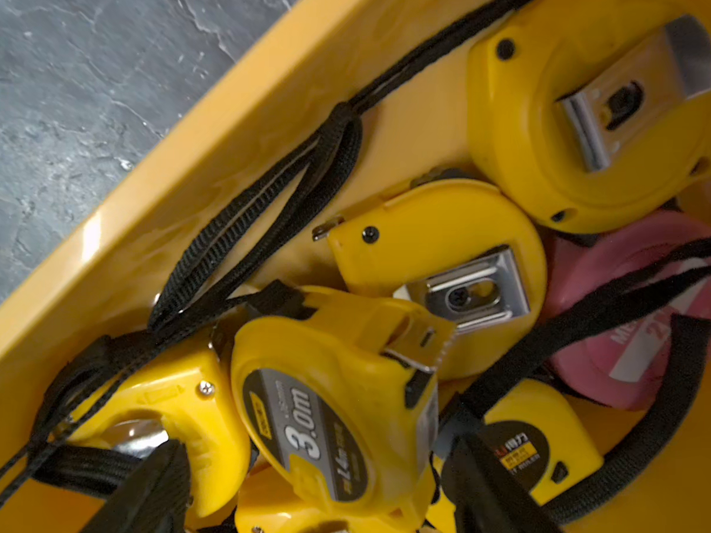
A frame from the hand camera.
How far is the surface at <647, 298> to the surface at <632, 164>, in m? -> Around 0.037 meters.
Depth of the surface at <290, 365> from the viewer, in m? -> Around 0.095 meters.
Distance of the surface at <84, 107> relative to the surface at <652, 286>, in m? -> Around 0.171 meters.
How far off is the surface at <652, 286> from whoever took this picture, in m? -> Around 0.120 meters.
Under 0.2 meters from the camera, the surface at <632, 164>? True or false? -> True.
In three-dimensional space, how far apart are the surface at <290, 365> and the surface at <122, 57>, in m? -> Around 0.095 meters.
